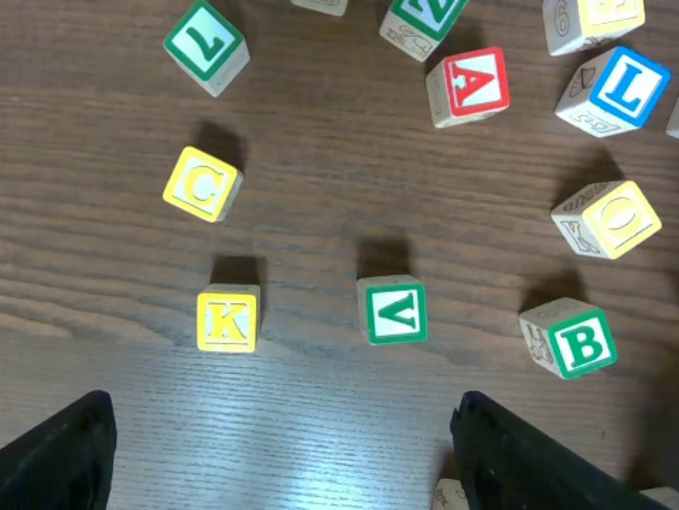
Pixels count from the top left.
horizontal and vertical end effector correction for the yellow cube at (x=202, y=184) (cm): left by 3.8 and up by 0.3
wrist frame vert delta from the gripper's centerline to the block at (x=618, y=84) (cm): up by 5.0
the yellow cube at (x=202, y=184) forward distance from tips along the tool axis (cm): 15.1
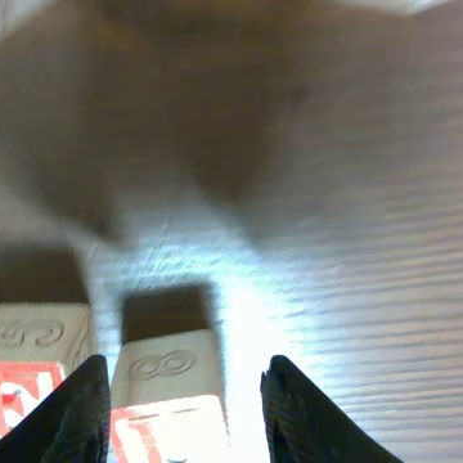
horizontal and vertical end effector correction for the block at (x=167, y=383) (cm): left by 0.3 and down by 1.2
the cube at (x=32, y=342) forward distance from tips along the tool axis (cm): 1.5
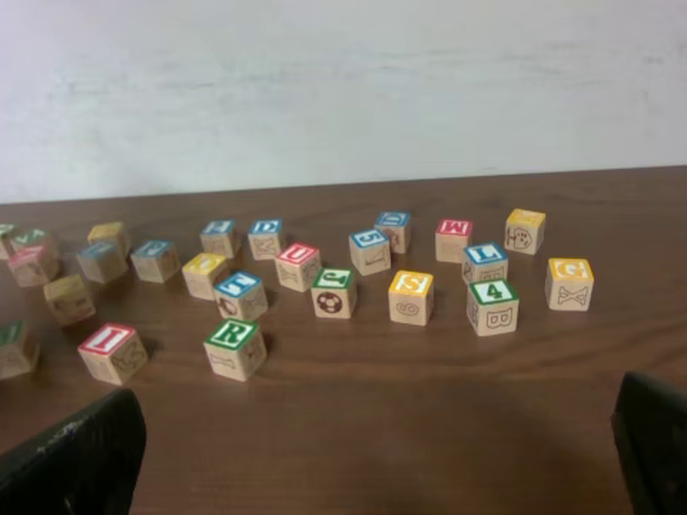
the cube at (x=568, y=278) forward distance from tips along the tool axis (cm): 24.6
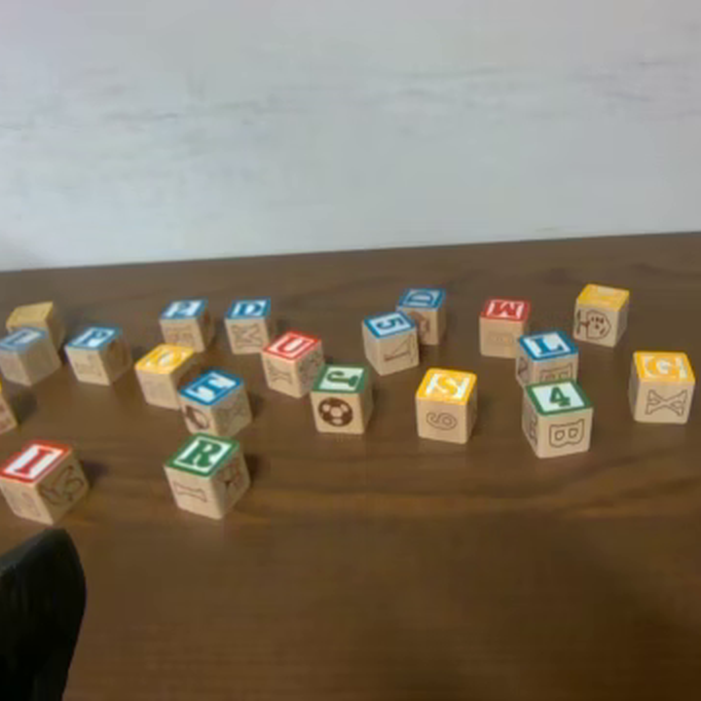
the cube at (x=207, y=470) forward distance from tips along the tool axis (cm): 19.3
